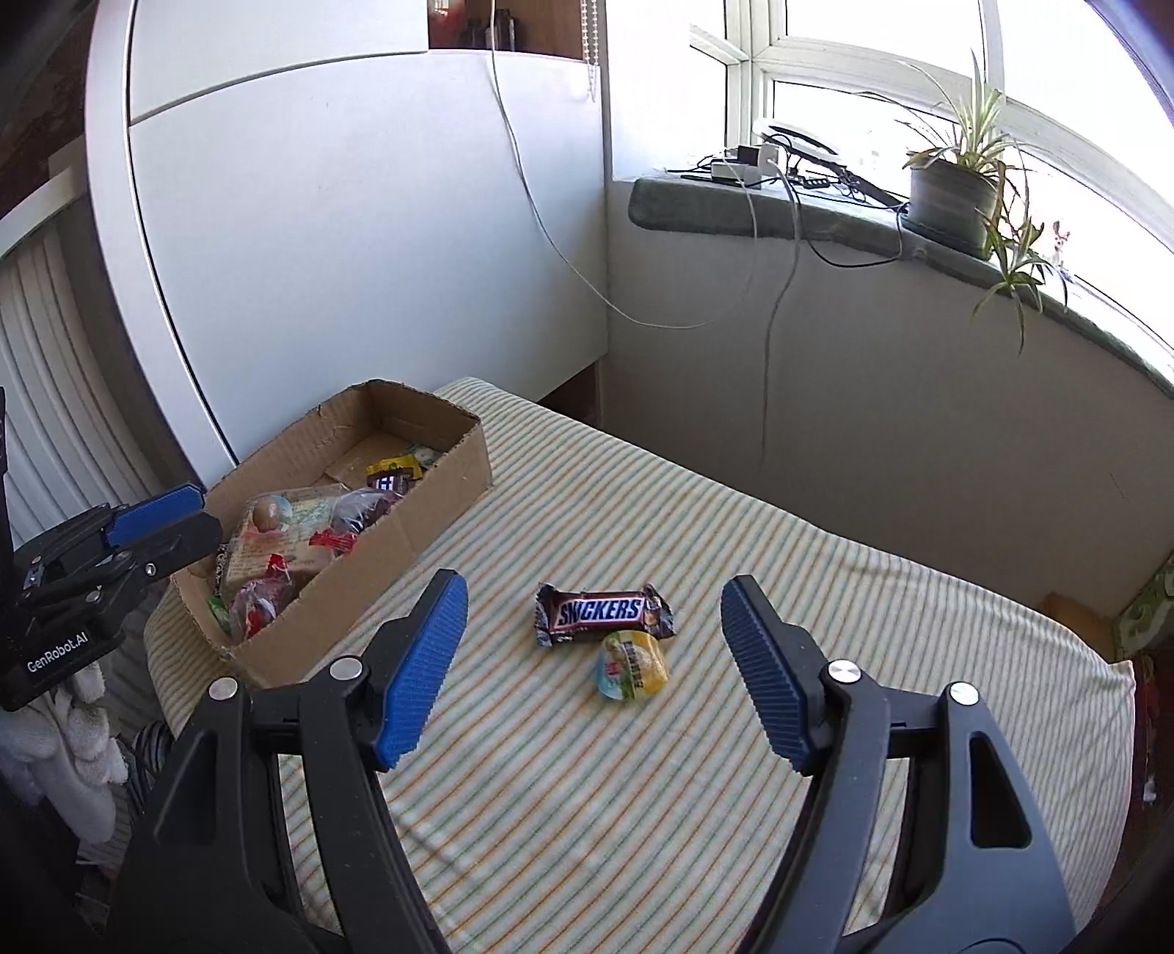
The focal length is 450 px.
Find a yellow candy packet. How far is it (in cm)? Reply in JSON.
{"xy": [629, 671], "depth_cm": 22.9}
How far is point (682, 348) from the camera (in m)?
0.697
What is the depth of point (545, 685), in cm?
23.9
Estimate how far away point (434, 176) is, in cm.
39.1
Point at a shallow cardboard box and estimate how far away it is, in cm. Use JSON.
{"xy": [373, 422], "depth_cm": 41.7}
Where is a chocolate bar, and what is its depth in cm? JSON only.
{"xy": [564, 617], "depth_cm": 26.4}
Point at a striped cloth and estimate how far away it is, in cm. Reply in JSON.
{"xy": [556, 816], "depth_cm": 17.7}
